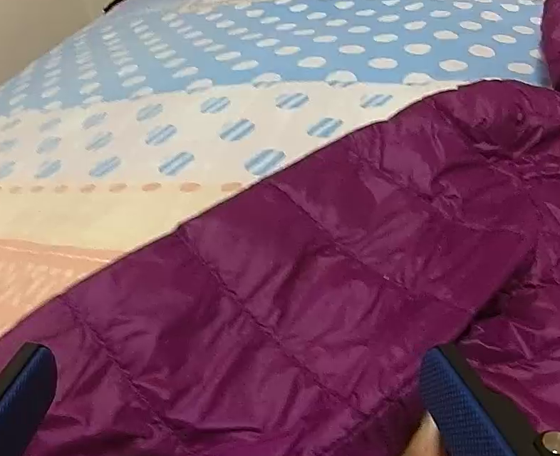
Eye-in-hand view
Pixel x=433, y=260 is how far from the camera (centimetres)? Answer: It's about 18.9 centimetres away.
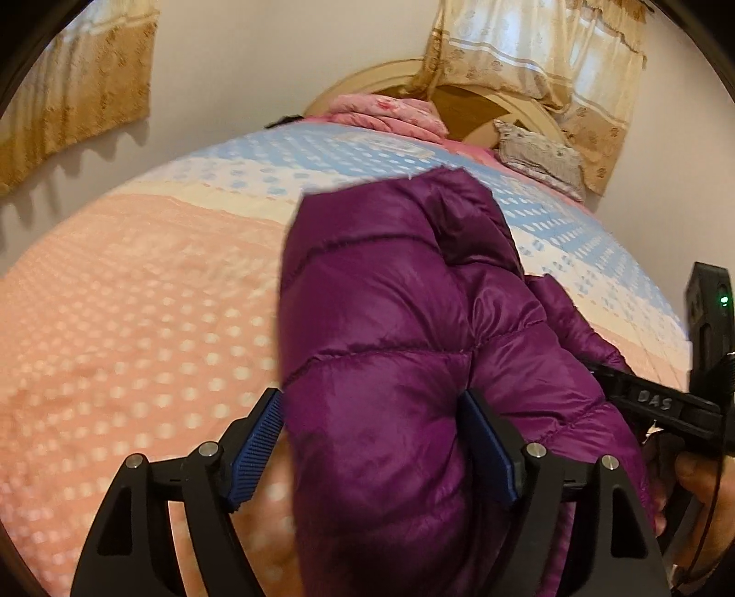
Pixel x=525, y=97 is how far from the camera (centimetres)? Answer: It's about 109.4 centimetres away.
